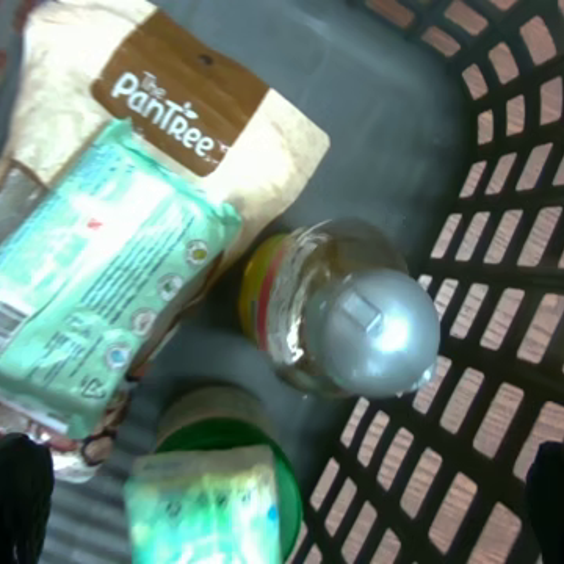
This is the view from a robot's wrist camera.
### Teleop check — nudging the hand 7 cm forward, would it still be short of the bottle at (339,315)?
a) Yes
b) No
b

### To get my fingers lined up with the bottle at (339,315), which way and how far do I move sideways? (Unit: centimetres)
1.4 cm right

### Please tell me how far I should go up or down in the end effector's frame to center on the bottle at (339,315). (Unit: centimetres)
1.3 cm up

